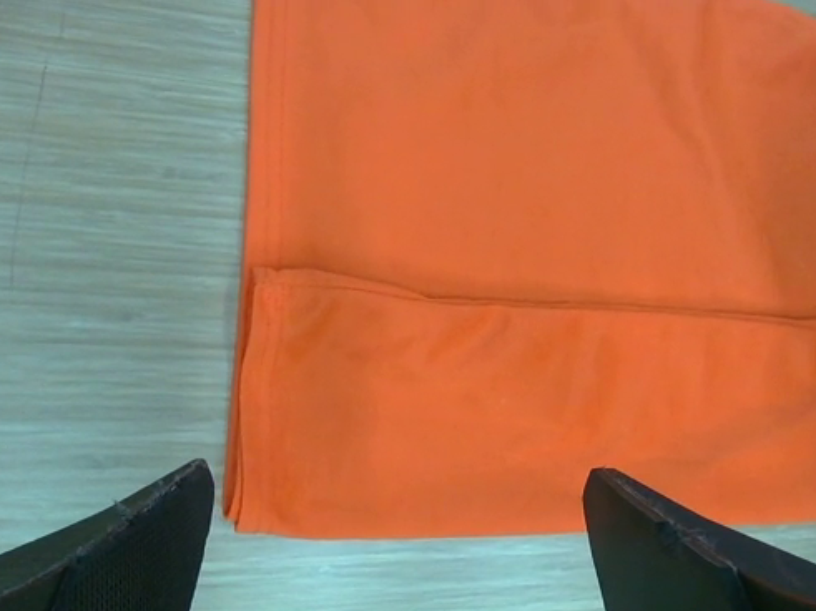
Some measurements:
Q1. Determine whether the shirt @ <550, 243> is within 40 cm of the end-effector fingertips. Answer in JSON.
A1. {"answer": true}

